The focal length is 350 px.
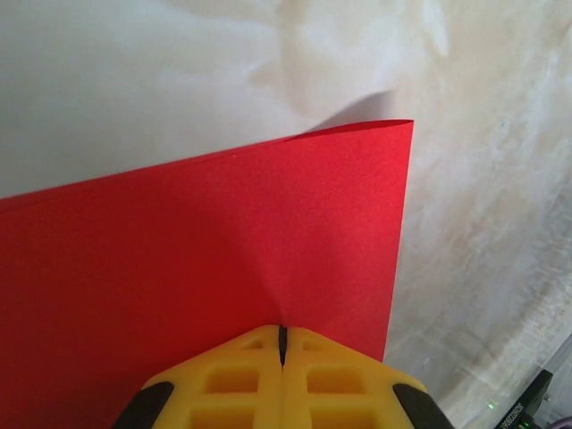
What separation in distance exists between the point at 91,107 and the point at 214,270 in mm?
38

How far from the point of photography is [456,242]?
143mm

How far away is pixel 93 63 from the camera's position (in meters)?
0.049

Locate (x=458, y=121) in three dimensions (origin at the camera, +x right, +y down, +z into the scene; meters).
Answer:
(0.057, -0.031, 0.112)

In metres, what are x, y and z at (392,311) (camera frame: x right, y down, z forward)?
(0.042, 0.035, 0.131)

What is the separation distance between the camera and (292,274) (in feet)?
0.287

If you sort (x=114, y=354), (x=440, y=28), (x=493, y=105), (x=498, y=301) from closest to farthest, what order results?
(x=114, y=354) < (x=440, y=28) < (x=493, y=105) < (x=498, y=301)

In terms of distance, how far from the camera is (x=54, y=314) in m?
0.058

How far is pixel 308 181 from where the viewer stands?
0.079 m

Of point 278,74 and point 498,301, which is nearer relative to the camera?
point 278,74

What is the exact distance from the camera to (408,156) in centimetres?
9.5

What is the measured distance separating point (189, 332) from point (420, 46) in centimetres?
8.9

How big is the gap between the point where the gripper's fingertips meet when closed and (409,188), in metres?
0.061

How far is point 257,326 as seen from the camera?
0.087 metres

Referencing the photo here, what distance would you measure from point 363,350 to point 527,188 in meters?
0.122

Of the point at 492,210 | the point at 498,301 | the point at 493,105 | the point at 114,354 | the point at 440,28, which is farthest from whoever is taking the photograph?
the point at 498,301

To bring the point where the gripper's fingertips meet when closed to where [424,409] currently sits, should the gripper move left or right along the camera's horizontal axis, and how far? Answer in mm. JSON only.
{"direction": "right", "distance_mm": 22}

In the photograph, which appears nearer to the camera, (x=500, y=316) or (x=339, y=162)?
(x=339, y=162)

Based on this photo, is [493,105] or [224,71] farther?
[493,105]

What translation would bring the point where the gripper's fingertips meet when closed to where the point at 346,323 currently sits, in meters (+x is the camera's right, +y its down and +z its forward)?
(0.020, -0.001, 0.016)

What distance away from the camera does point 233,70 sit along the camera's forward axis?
62mm

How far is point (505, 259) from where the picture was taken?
0.190m

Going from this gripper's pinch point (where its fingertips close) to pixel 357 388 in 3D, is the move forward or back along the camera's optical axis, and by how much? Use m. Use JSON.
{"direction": "back", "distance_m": 0.024}

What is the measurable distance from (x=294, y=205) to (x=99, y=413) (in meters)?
0.059

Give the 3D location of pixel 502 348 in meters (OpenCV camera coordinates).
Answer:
(0.165, 0.097, 0.257)

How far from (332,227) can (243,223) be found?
0.026 metres

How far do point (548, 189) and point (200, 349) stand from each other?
8.12 inches
